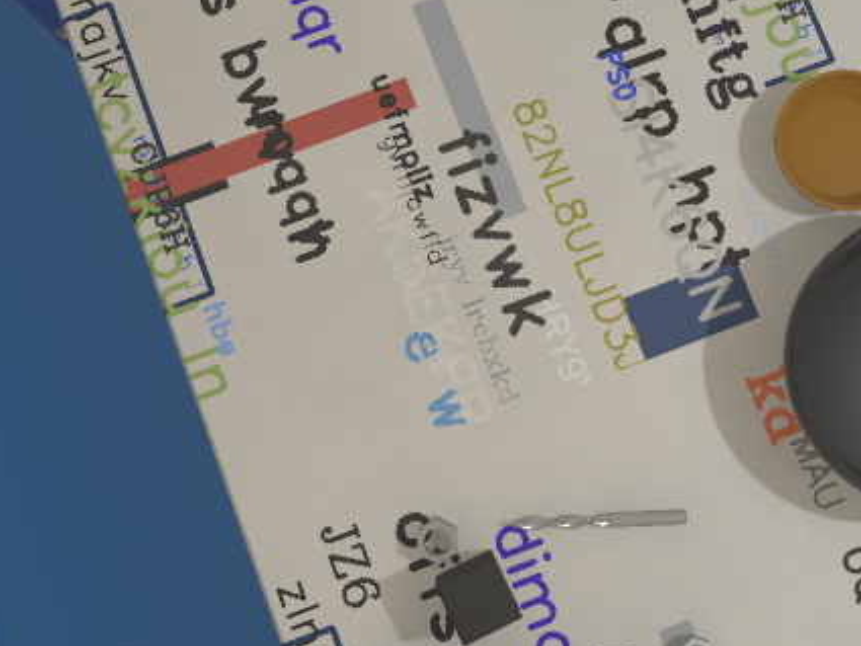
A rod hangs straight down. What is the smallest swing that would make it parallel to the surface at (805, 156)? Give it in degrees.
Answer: About 90 degrees
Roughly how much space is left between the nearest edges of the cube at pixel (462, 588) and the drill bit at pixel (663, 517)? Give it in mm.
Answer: About 13 mm
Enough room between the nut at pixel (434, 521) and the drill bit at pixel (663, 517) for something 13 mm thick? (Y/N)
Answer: Y
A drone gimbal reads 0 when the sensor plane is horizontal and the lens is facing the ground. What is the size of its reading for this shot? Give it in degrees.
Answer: About 6 degrees
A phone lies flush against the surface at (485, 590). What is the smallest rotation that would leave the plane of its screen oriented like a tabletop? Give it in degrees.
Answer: About 0 degrees
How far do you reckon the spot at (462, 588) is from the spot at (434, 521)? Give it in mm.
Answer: About 30 mm
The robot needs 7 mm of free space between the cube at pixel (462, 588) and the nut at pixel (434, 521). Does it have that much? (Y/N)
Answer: N
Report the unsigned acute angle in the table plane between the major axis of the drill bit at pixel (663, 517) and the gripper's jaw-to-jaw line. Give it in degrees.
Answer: About 2 degrees
